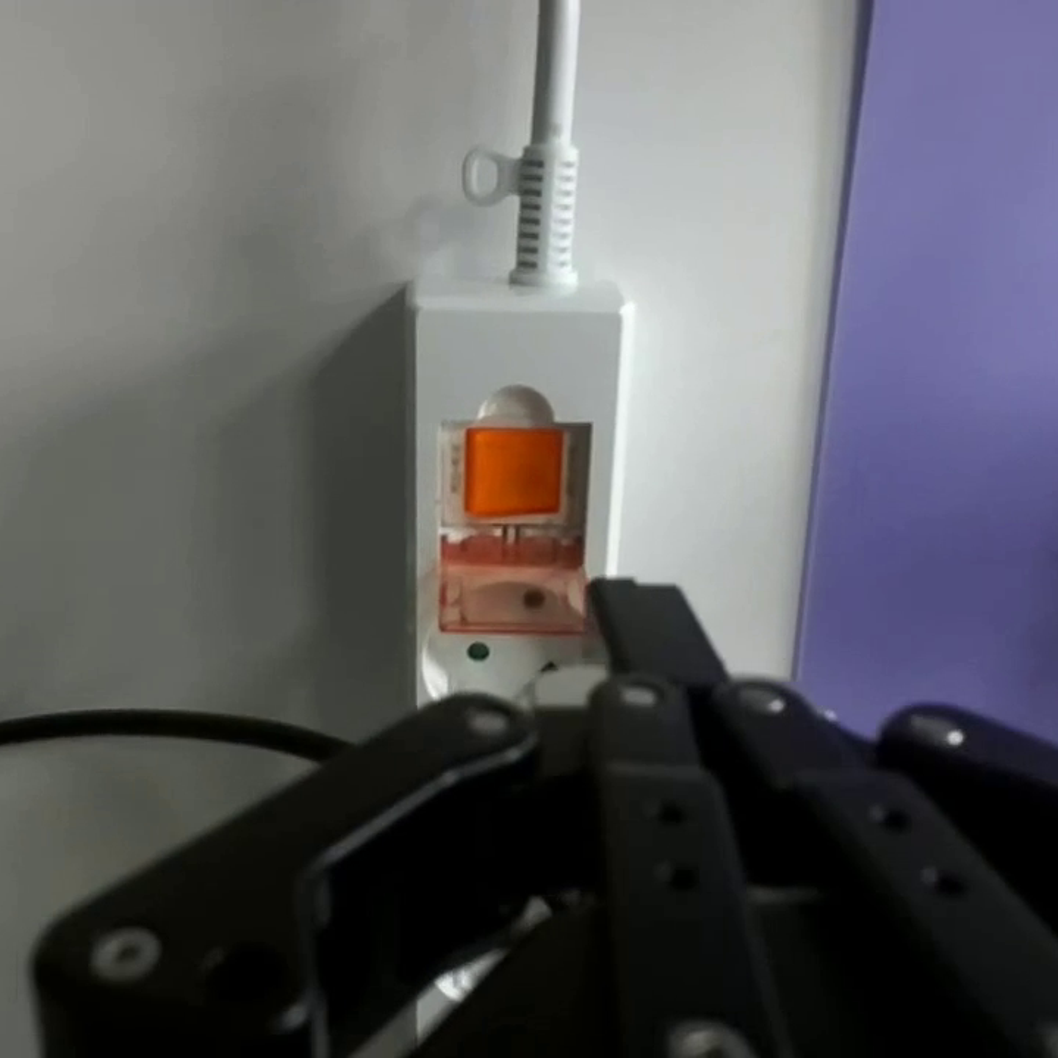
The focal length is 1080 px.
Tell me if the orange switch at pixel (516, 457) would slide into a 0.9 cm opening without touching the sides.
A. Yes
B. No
B
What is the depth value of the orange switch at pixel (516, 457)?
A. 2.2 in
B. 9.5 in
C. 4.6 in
B
